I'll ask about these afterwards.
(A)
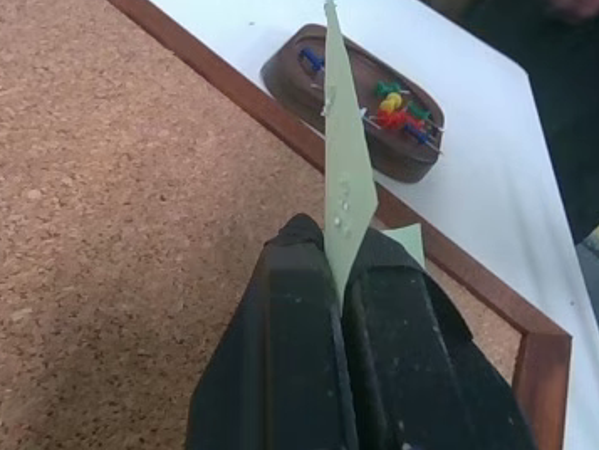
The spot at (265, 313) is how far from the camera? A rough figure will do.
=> Looking through the camera, the spot at (265, 313) is about 7 cm away.
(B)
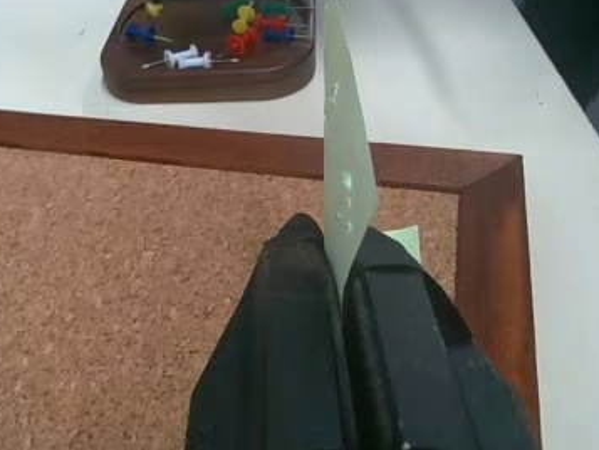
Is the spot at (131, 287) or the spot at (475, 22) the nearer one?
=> Comparing the spot at (131, 287) with the spot at (475, 22), the nearer to the camera is the spot at (131, 287).
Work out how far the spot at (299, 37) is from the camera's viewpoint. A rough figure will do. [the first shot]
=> Along the camera's viewing axis, the spot at (299, 37) is 33 cm out.
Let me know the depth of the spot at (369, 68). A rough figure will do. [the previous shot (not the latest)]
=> Along the camera's viewing axis, the spot at (369, 68) is 35 cm out.
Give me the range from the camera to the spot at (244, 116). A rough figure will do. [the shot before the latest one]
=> The distance between the lens and the spot at (244, 116) is 24 cm.
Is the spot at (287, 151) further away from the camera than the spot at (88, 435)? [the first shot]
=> Yes.
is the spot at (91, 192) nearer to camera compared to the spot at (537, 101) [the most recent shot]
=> Yes.
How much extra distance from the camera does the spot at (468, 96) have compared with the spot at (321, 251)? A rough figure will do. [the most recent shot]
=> The depth of the spot at (468, 96) exceeds that of the spot at (321, 251) by 16 cm.
